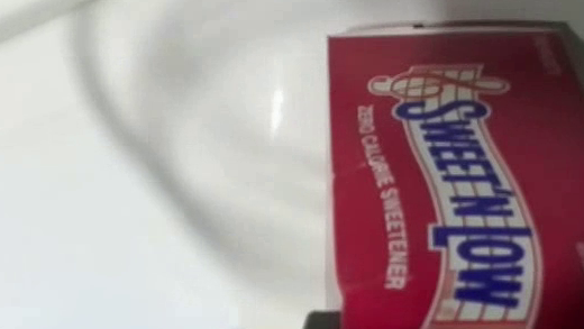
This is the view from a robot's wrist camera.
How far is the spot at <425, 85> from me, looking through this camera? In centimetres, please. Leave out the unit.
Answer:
21.3
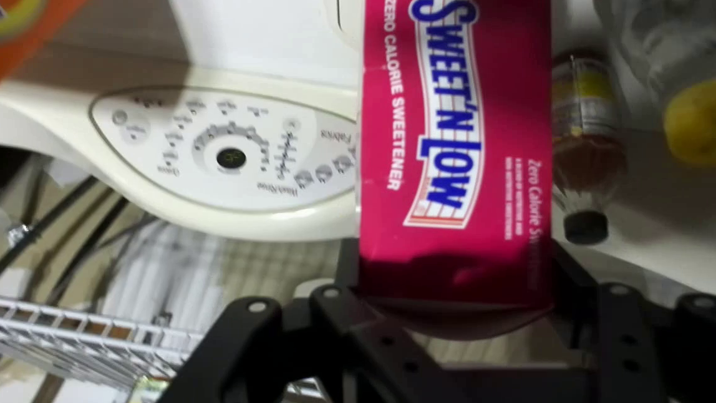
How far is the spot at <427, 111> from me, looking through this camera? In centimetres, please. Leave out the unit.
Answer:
14.7
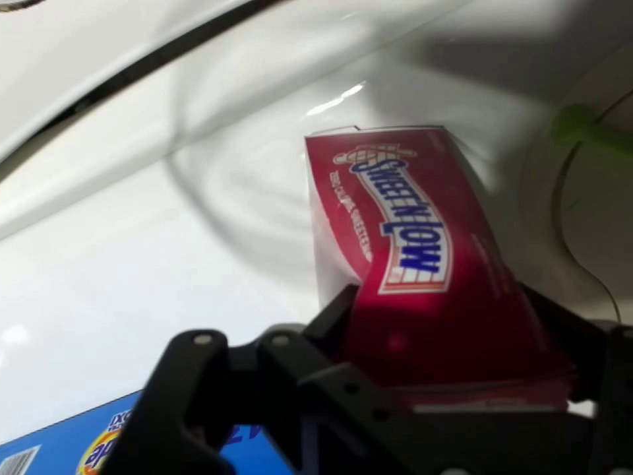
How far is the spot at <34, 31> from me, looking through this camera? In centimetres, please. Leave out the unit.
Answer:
26.5
